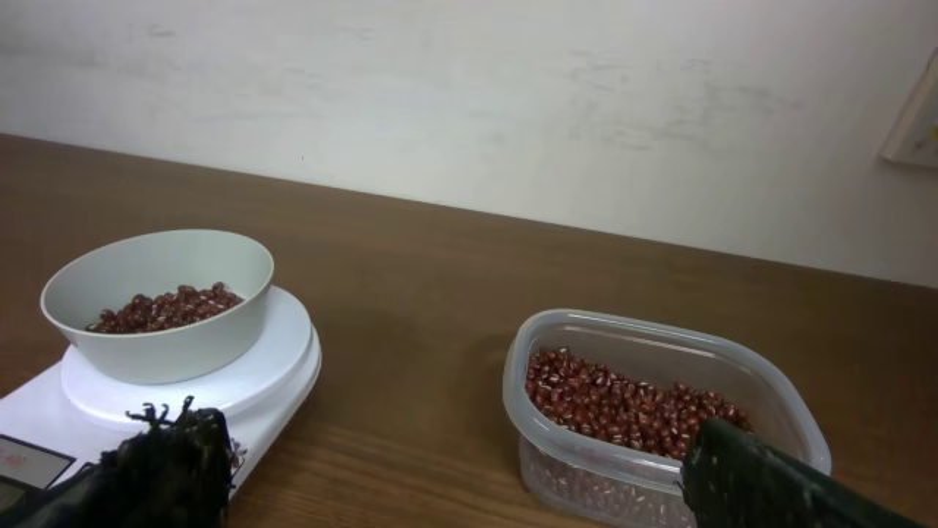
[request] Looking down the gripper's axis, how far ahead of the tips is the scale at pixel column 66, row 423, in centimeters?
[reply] 12.7 centimeters forward.
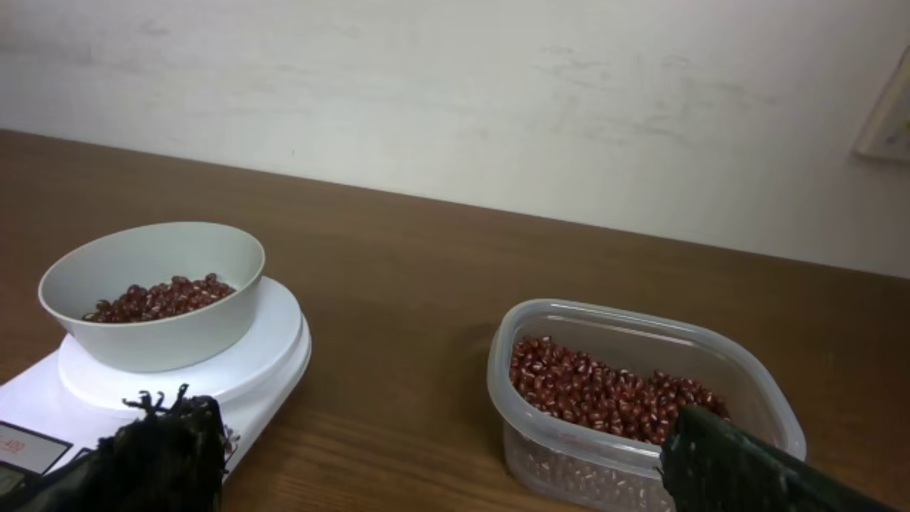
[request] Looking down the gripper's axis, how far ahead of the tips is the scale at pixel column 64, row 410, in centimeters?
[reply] 12.7 centimeters forward.
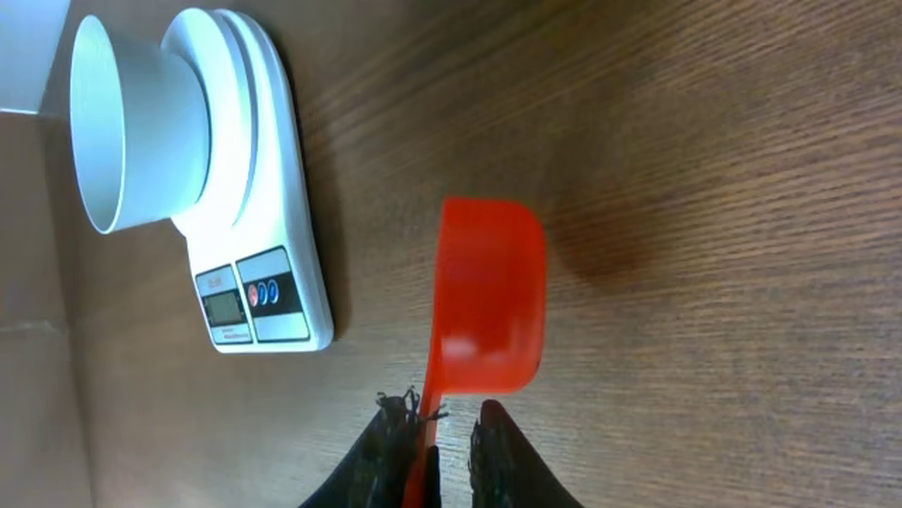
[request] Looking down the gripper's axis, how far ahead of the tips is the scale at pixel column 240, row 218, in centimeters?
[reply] 19.3 centimeters forward.
